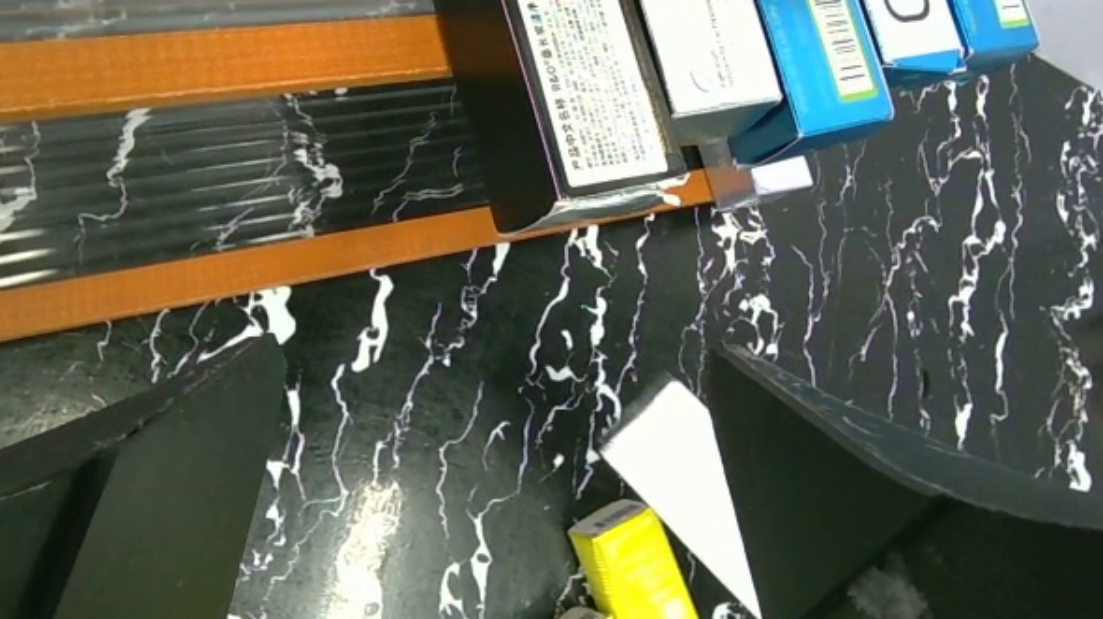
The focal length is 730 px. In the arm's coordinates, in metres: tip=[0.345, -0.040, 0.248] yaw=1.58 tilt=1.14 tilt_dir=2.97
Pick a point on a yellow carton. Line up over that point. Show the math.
Yellow carton: at (623, 547)
Where the gripper would land: (328, 410)
Offset right in the picture ~ 0.148 m
Offset up in the picture ~ -0.066 m
Picture right, in the arm's axes = (cos(yaw), sin(yaw)) = (cos(1.58), sin(1.58)) = (-0.009, 1.000)
Picture up, in the arm's axes = (-sin(yaw), cos(yaw)) = (-1.000, -0.009)
Move = offset right * picture right + offset up * picture up = 0.148 * (-0.009, 1.000) + (-0.066) * (-1.000, -0.009) = (0.065, 0.149) m
Target = tip + move = (0.345, -0.040) + (0.065, 0.149) = (0.410, 0.109) m
Distance to move = sqrt(0.065**2 + 0.149**2) = 0.163 m
Lined up already (within 0.02 m)? 0.163 >= 0.02, so no
